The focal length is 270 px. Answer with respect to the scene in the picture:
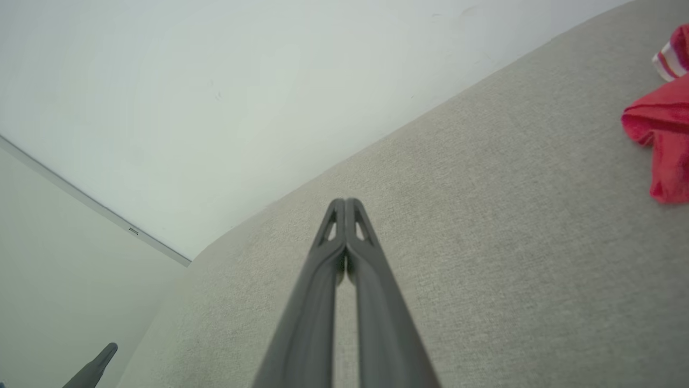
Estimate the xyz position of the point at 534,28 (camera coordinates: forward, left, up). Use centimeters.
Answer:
(49.5, -37.1, 31.4)

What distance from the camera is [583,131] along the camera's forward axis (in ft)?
0.74

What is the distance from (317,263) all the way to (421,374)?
3.7 cm

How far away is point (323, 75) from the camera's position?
1.960ft

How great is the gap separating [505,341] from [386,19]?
1.844ft

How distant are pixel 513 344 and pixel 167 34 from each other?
2.600ft

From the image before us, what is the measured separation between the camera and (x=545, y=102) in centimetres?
27.8

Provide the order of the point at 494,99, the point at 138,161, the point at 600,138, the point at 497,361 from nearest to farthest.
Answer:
the point at 497,361, the point at 600,138, the point at 494,99, the point at 138,161

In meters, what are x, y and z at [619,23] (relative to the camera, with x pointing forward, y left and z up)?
(0.302, -0.342, 0.206)

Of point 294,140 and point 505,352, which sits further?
point 294,140

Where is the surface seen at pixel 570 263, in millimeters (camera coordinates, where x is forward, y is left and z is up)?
(170, -151, -48)

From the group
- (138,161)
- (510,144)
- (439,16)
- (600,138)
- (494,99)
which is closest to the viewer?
(600,138)

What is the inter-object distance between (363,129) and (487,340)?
21.84 inches

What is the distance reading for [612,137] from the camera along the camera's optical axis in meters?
0.20

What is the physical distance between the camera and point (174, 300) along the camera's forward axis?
58.2 centimetres

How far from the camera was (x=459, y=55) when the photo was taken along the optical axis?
541 mm

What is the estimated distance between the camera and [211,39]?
577mm

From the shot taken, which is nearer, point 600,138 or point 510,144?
point 600,138

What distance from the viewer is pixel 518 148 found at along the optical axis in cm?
25.6

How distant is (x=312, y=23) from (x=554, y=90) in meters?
0.45

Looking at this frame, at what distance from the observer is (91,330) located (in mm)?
871

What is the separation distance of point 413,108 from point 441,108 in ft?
0.64
